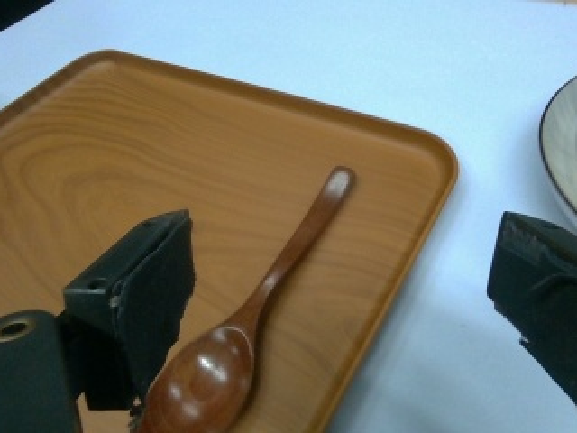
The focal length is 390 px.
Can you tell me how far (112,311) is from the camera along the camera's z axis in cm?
6.5

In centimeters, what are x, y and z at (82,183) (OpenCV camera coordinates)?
(-15.2, -2.5, 29.4)

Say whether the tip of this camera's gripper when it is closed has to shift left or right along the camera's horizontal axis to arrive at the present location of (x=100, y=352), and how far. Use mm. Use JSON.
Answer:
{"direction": "left", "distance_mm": 45}

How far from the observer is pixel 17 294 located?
9.44 inches

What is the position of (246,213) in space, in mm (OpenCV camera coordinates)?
(-26, -2, 246)

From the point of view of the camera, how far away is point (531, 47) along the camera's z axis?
0.301 m

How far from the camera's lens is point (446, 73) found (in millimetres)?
300

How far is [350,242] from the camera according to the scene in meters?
0.219

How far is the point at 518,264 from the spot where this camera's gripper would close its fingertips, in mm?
47

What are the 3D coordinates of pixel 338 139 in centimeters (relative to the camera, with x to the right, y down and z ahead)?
(3.5, -5.3, 27.2)

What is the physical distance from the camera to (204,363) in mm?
181

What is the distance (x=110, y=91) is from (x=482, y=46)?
0.328 m

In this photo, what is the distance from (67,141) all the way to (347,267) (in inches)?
10.27

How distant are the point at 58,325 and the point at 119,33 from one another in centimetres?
46.7

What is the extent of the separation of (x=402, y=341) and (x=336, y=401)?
1.71 inches

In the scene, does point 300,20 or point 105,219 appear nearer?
point 105,219

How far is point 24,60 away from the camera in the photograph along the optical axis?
44.5cm

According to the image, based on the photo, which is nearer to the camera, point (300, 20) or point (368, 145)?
point (368, 145)

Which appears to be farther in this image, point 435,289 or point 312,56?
point 312,56

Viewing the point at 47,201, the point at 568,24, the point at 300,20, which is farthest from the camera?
the point at 300,20

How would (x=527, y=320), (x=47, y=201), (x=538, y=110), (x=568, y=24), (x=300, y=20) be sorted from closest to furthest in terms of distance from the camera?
(x=527, y=320)
(x=538, y=110)
(x=47, y=201)
(x=568, y=24)
(x=300, y=20)

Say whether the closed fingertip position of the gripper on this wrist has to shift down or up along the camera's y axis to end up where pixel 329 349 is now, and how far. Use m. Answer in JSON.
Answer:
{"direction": "down", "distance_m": 0.056}

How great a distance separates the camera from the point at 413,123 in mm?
272

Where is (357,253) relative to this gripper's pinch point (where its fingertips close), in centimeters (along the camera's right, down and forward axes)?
(2.5, 1.4, 10.2)

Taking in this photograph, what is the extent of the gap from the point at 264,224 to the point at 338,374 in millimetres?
98

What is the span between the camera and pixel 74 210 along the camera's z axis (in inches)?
10.90

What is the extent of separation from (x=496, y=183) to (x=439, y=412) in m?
0.136
